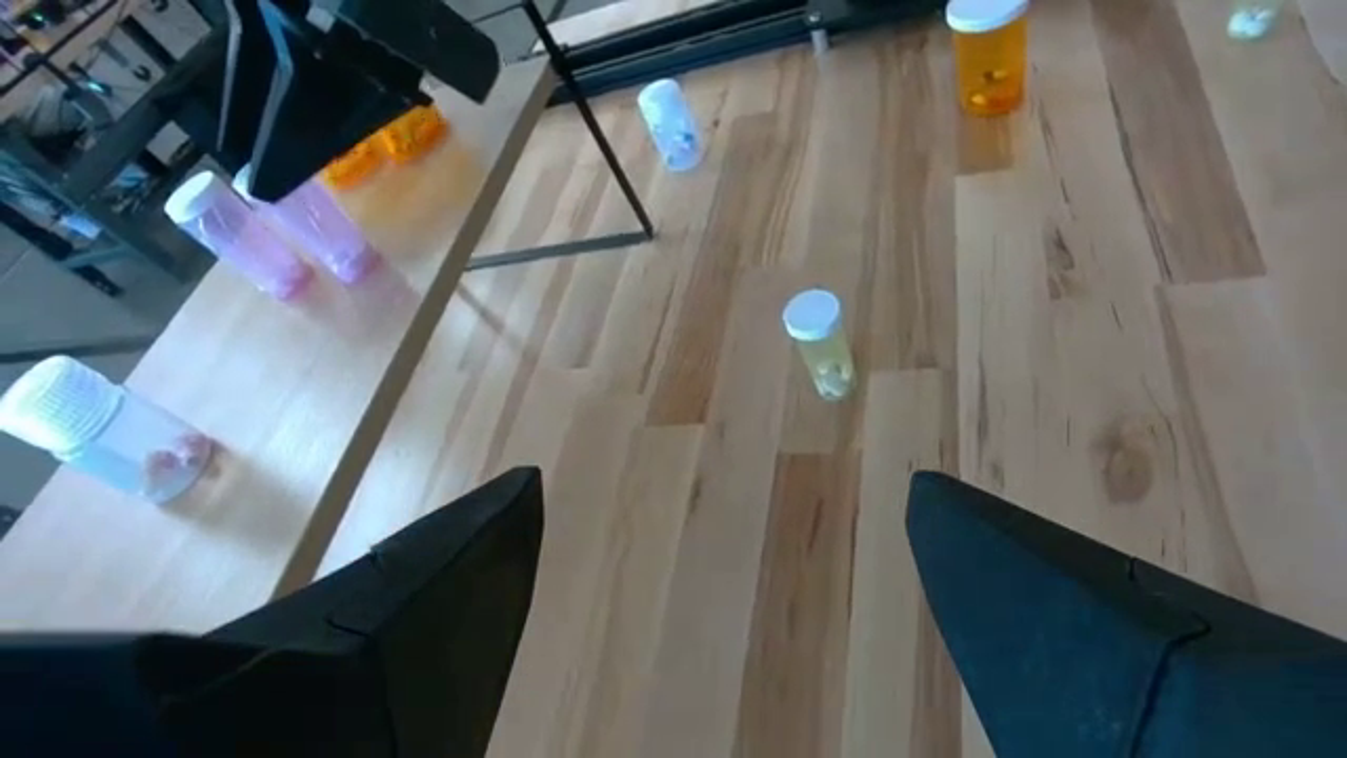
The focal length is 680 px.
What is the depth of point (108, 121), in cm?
310.8
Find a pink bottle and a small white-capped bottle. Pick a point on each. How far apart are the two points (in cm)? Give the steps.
Pink bottle: at (207, 211), depth: about 30.4 cm
Small white-capped bottle: at (72, 413), depth: about 24.9 cm
Offset in the image plane: about 9.0 cm
Depth offset = 30.4 - 24.9 = 5.5 cm
Total distance = sqrt(offset in the image plane^2 + depth offset^2) = sqrt(9.0^2 + 5.5^2) = 10.5 cm
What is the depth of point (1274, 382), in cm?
28.2
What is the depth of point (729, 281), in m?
0.44
